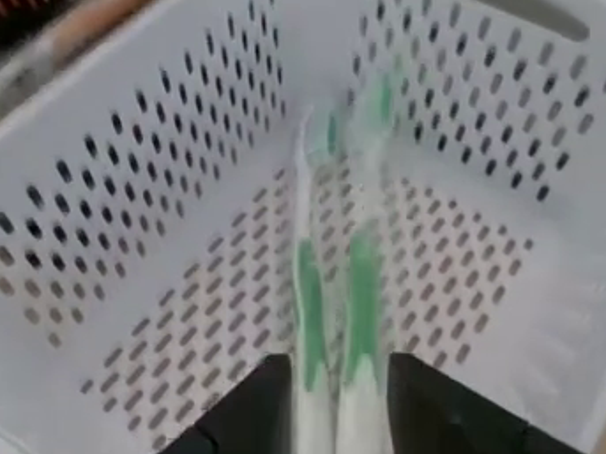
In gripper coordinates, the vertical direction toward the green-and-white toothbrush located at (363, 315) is down.
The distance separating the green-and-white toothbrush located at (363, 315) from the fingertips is 4.1 in.
